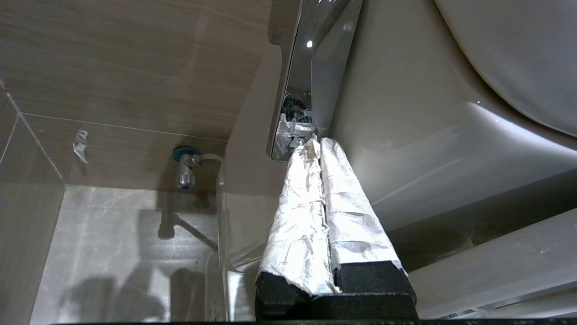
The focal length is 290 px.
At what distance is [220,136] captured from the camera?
0.54m

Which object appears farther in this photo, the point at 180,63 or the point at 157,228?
the point at 157,228

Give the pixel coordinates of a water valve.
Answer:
[185, 164]

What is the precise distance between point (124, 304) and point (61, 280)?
0.13 meters

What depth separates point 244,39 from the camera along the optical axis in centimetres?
35.4

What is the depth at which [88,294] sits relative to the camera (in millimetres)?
591

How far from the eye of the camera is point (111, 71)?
38.2cm

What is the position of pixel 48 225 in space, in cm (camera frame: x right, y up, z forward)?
(-49.2, -11.7, 59.1)

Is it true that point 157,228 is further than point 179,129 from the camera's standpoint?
Yes

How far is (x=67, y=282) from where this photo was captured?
58.8 cm

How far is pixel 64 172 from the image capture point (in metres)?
0.61

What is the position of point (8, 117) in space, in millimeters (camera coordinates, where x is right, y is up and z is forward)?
(-398, 73, 411)

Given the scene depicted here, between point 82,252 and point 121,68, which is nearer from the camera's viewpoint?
point 121,68

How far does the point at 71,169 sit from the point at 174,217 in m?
0.24

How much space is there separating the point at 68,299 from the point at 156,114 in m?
0.43

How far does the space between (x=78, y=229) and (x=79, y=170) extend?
0.14 metres

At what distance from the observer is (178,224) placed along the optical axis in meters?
0.73

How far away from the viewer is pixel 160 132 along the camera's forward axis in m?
0.51

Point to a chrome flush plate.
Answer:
(297, 67)
